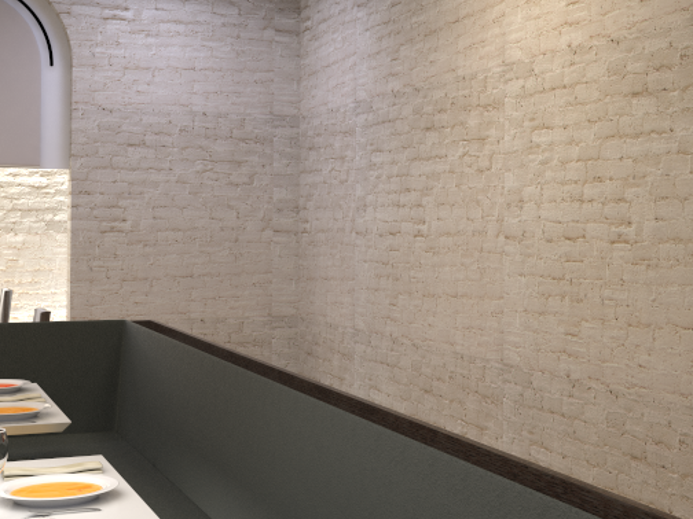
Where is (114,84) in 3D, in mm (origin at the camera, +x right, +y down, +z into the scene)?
(-1924, -1469, 10346)

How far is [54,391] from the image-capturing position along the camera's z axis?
6.23 metres

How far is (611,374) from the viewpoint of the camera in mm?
6082

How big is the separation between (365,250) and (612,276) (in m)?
3.52

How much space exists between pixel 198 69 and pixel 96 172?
1234 millimetres

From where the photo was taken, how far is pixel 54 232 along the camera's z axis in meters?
11.7

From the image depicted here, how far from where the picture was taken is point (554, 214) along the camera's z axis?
21.7ft

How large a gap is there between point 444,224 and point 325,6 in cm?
306

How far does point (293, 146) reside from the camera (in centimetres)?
1089

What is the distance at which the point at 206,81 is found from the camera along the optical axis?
1061 centimetres

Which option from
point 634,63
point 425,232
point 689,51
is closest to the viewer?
point 689,51

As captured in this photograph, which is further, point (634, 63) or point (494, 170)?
point (494, 170)

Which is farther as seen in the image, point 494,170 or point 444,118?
point 444,118

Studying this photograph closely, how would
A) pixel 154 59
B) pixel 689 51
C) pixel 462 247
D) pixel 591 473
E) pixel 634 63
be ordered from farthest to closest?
pixel 154 59, pixel 462 247, pixel 591 473, pixel 634 63, pixel 689 51

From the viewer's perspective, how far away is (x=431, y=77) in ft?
26.8

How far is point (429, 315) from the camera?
822 centimetres

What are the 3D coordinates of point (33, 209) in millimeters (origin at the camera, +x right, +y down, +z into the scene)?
(-2883, -474, 11615)

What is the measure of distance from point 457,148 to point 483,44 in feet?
2.39

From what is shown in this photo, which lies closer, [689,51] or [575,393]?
[689,51]

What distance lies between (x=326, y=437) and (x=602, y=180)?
3.20 m

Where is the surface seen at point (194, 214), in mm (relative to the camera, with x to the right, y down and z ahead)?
(-1292, -388, 10610)

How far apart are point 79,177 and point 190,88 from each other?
1204 millimetres

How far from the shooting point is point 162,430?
5318mm
